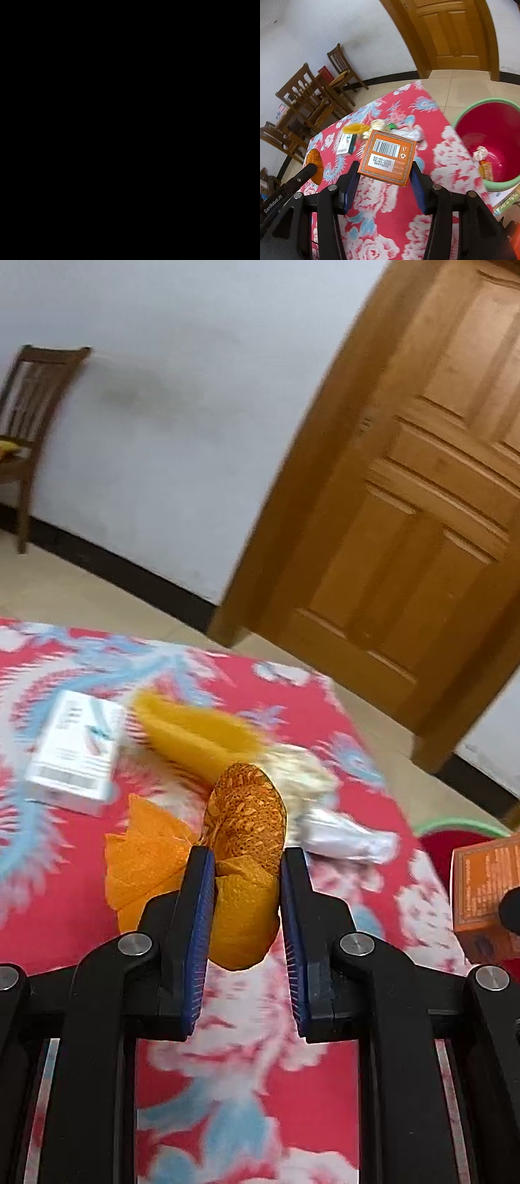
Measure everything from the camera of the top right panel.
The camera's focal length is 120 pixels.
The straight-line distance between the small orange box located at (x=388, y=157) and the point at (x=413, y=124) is 20.7 centimetres.
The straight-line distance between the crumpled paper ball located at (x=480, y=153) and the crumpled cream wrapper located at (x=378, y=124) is 39.4 centimetres.
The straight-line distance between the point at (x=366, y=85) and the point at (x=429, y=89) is 118.5 centimetres.
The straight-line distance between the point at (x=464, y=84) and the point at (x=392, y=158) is 132.0 centimetres.
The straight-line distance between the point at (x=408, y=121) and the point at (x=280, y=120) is 125.9 centimetres.
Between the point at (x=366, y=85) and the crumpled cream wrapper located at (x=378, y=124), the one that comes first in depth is the crumpled cream wrapper located at (x=378, y=124).
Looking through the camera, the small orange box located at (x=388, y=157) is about 10.5 centimetres away.
